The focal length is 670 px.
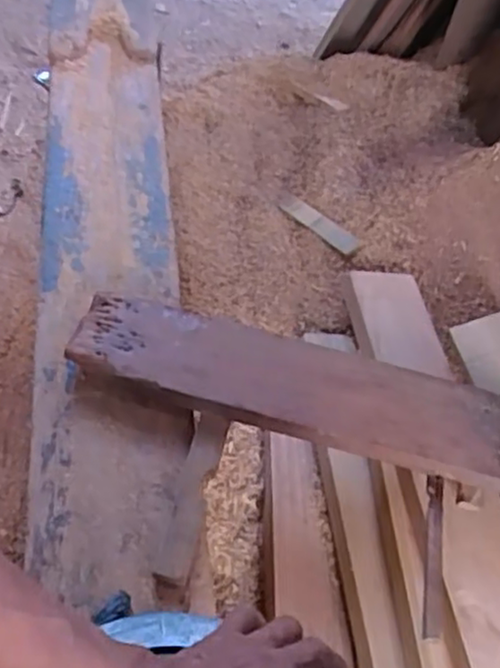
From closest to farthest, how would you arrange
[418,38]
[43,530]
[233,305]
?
[43,530]
[233,305]
[418,38]

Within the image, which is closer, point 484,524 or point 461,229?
point 484,524

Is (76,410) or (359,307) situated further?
(359,307)

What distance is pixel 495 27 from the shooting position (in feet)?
4.093

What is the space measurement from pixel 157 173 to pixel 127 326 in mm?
301

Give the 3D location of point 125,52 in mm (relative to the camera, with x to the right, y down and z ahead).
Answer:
(-217, -486, 1121)

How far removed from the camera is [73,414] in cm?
76.7

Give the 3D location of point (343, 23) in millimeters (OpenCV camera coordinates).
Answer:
(226, -750, 1554)

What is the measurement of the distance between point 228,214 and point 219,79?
1.672ft

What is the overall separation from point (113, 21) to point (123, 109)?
196 mm

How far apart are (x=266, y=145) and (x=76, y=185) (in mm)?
550

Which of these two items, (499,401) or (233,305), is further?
(233,305)

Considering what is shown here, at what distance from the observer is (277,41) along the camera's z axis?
224.6 cm

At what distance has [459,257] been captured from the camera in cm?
100.1

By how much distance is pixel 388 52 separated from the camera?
4.909 feet

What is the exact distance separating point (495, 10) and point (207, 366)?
0.954 metres

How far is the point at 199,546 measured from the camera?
2.290 feet

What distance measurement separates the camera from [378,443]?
2.376ft

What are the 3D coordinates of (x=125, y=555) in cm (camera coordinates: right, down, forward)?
(-12.1, 21.4, 68.8)

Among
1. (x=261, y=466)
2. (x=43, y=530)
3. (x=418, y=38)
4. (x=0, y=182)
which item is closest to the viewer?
(x=43, y=530)

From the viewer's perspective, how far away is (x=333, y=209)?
1122 mm

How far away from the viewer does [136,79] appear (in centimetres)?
110.2

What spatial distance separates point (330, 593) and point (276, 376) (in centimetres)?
27.0
